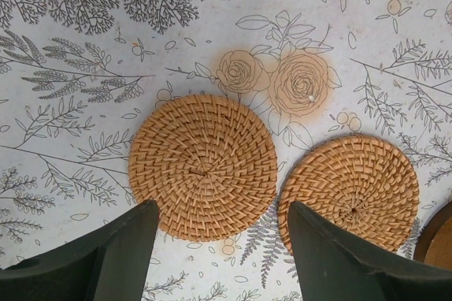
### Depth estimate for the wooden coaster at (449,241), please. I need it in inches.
Approximately 9.1 inches.

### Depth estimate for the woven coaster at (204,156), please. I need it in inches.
Approximately 7.7 inches.

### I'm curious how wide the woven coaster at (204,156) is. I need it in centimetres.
Approximately 9.5 centimetres.

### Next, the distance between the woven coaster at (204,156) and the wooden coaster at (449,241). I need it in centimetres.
Approximately 19.8 centimetres.

